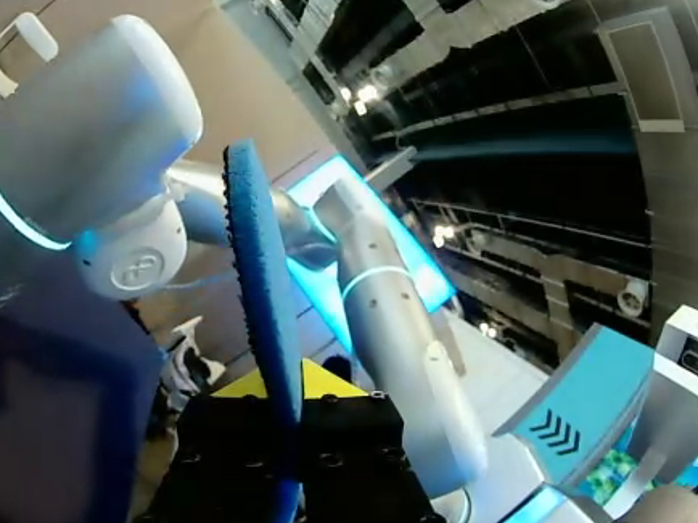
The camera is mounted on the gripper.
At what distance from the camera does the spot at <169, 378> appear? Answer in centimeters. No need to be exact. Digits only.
131

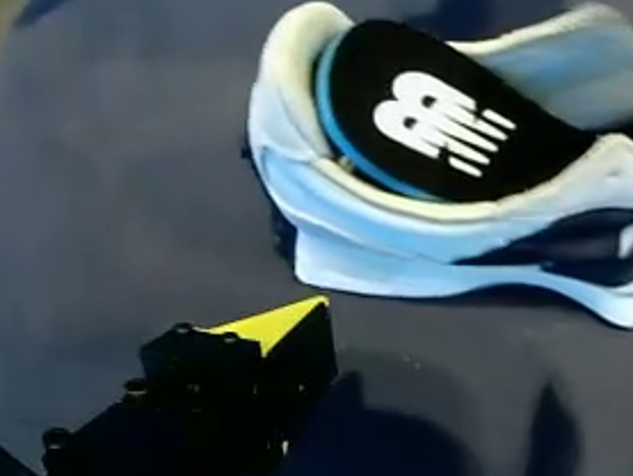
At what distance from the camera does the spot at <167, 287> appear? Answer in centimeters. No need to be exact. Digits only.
24

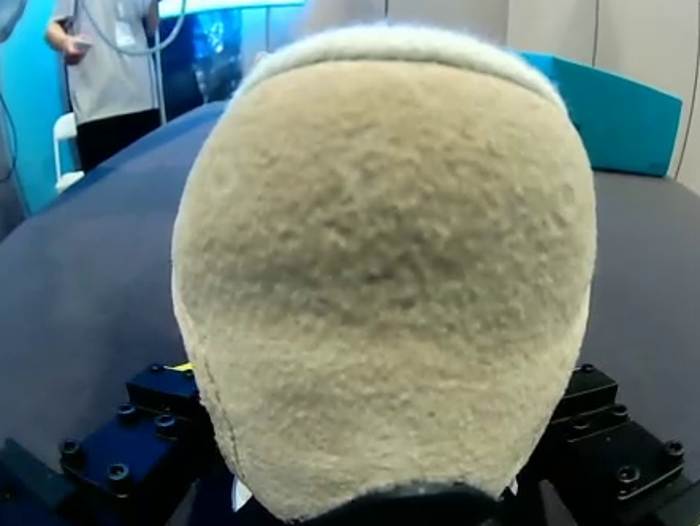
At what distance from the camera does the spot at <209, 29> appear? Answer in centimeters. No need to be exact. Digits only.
161

